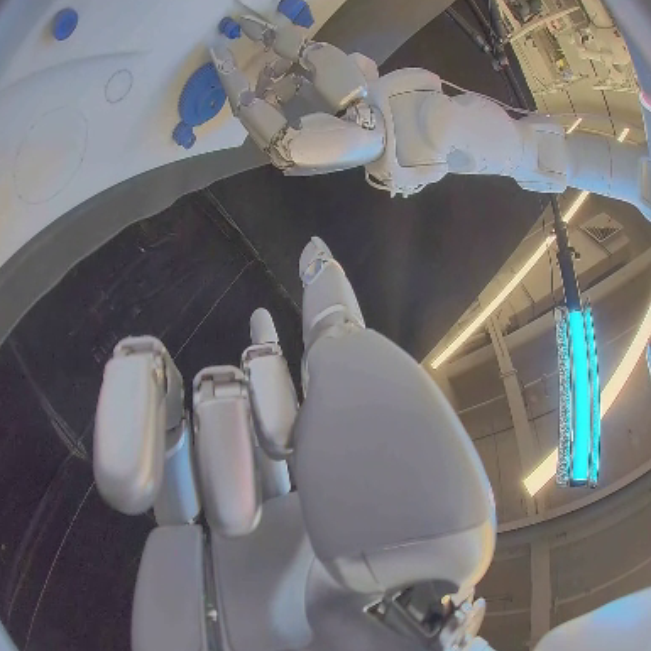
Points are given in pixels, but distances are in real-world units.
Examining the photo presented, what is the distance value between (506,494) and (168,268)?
2.84 m

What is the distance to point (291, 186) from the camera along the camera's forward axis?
32.57 inches

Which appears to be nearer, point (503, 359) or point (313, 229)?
point (313, 229)

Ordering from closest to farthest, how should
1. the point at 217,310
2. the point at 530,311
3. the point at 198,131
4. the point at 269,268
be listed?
the point at 198,131 < the point at 217,310 < the point at 269,268 < the point at 530,311

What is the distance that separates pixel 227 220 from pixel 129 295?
48.0cm

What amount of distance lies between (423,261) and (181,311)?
1.00m

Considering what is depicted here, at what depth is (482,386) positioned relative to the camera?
230.5 cm

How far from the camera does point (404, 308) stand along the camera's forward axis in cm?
112.4

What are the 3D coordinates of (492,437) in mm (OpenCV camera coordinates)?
(1808, 924, 1931)

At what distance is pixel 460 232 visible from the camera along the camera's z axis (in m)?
0.90

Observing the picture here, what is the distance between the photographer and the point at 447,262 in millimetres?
981

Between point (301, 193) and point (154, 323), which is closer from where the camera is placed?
point (154, 323)

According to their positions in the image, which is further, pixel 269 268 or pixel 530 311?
pixel 530 311

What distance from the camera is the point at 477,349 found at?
246.3 cm

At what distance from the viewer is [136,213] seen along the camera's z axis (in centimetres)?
22.3

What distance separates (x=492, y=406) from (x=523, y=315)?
3.947 feet

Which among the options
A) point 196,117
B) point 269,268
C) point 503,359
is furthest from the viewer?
point 503,359

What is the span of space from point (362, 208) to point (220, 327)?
658 millimetres

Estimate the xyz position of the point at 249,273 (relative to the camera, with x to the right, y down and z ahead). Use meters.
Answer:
(-0.336, -0.189, 0.975)

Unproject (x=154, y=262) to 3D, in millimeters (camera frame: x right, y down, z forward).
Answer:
(-582, -184, 648)

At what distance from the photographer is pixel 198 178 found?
309 mm

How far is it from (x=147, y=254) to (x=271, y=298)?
0.56 m

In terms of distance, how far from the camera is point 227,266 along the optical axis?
89.2cm
